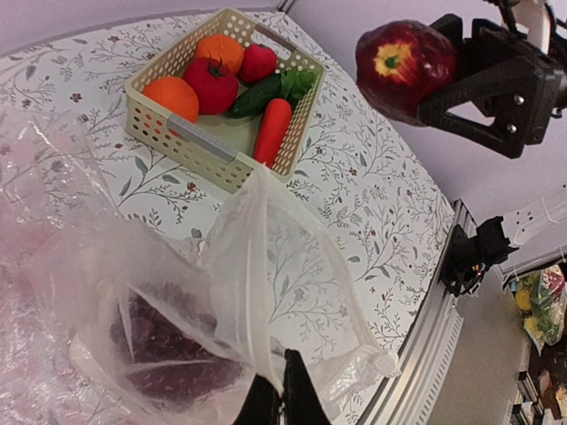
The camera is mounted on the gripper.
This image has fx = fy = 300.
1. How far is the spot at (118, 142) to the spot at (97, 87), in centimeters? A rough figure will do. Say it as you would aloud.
ten centimetres
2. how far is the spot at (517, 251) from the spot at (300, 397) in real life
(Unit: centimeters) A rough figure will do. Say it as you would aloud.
ninety-one centimetres
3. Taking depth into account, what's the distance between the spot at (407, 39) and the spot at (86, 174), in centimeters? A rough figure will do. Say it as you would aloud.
thirty-three centimetres
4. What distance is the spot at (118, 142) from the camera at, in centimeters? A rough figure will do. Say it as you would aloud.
thirty-three centimetres
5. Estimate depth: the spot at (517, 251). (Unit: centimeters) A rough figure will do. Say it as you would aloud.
sixty-eight centimetres
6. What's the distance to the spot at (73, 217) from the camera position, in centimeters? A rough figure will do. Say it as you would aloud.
twenty-seven centimetres
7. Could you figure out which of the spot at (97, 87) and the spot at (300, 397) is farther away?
the spot at (97, 87)
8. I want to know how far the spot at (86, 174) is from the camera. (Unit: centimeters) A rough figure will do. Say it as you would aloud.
twenty-nine centimetres
